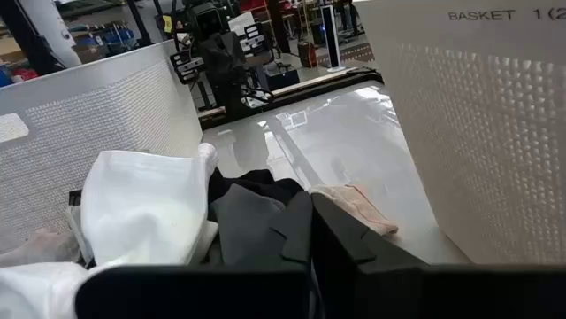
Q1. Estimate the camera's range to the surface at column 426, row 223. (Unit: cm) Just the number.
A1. 28.5

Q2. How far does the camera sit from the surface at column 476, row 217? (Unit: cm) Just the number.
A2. 19.8

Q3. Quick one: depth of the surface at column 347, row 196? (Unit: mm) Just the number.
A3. 311

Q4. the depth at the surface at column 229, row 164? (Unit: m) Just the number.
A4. 0.513

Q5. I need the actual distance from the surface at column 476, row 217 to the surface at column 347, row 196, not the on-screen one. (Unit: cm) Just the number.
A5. 13.1

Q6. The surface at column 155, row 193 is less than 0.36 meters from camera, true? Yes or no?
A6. Yes

